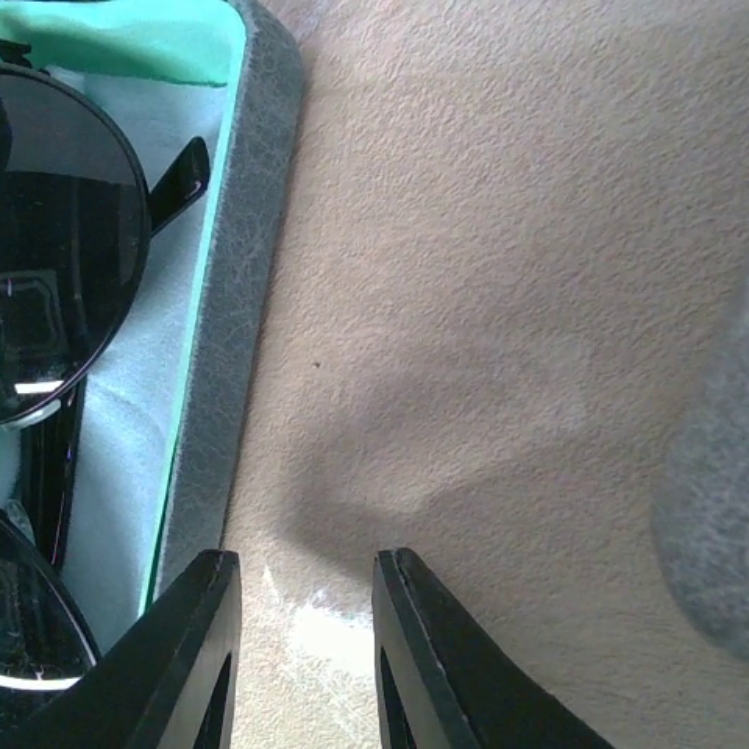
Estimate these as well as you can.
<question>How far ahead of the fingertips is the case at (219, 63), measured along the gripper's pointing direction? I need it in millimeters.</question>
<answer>~33 millimeters</answer>
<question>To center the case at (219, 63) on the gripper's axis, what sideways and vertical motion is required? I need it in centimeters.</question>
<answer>left: 1.4 centimeters and up: 7.3 centimeters</answer>
